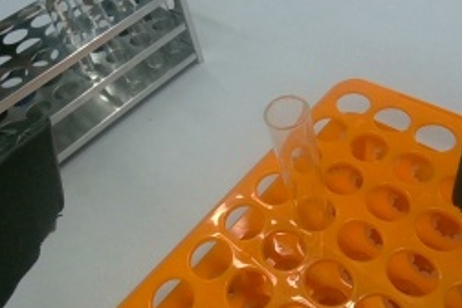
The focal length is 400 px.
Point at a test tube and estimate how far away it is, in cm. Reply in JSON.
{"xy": [286, 112], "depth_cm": 13.3}
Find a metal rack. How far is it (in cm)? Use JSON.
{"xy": [6, 79], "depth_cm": 25.5}
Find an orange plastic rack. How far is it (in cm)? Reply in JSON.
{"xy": [387, 283], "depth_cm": 15.1}
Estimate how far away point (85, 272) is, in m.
0.23
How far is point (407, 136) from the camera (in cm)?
19.4
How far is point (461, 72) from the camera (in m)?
0.28
